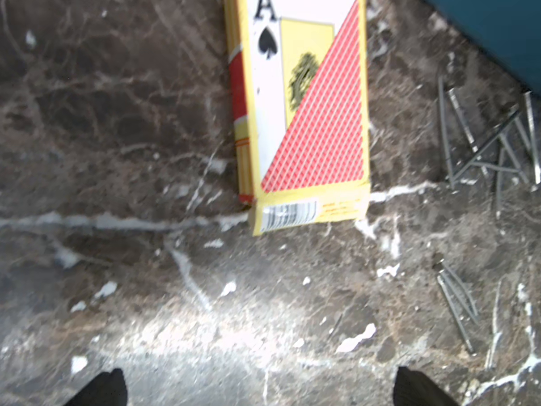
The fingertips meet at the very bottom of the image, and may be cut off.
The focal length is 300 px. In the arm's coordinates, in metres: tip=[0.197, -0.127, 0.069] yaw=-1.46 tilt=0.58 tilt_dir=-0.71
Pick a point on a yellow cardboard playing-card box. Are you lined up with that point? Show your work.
Yellow cardboard playing-card box: at (293, 8)
Going straight down, the gripper lands at: (210, 314)
Offset right in the picture ≈ 0.032 m
Offset up in the picture ≈ 0.128 m
Picture right, in the arm's axes = (cos(yaw), sin(yaw)) = (cos(-1.46), sin(-1.46)) = (0.111, -0.994)
Picture up, in the arm's axes = (-sin(yaw), cos(yaw)) = (0.994, 0.111)
Move = offset right · picture right + offset up · picture up = 0.032 · (0.111, -0.994) + 0.128 · (0.994, 0.111) = (0.131, -0.018) m
Target = tip + move = (0.197, -0.127) + (0.131, -0.018) = (0.328, -0.145) m
Length of the move = √(0.131² + (-0.018)²) = 0.132 m
Lined up (within 0.02 m)? 0.132 ≥ 0.02, so no
